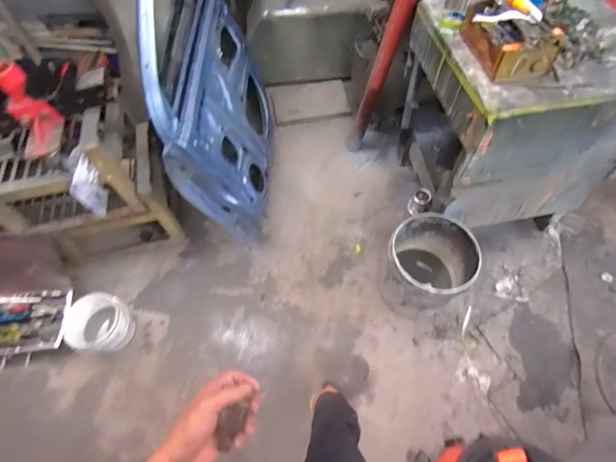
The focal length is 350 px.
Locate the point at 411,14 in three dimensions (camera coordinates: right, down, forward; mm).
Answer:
(384, -802, 1293)

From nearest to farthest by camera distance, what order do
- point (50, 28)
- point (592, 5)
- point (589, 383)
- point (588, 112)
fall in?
point (588, 112) → point (592, 5) → point (589, 383) → point (50, 28)

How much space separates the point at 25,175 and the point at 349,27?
1672 millimetres

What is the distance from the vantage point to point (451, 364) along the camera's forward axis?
1313 millimetres

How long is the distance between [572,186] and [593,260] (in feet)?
1.385

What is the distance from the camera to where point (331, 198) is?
1709mm

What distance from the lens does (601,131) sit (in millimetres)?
1052

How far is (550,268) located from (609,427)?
575 millimetres

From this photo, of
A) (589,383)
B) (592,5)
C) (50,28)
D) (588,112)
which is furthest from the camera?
(50,28)

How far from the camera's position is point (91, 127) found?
1.186 metres

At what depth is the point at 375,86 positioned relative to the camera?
5.051ft

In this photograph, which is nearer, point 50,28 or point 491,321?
point 491,321

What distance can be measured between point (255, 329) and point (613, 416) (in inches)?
50.65

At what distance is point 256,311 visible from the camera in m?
1.448

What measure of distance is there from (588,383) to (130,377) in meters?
1.689

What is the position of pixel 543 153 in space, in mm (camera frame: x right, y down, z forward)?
(745, -245, 1099)

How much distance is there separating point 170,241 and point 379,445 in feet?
3.934

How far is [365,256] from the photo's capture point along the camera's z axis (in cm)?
152.3

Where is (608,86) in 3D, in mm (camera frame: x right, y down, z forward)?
(825, -396, 955)

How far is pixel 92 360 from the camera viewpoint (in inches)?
53.08

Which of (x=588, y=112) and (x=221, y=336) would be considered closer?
(x=588, y=112)

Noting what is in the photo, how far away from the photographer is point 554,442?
113.9 centimetres

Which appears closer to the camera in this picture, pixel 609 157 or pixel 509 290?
pixel 609 157
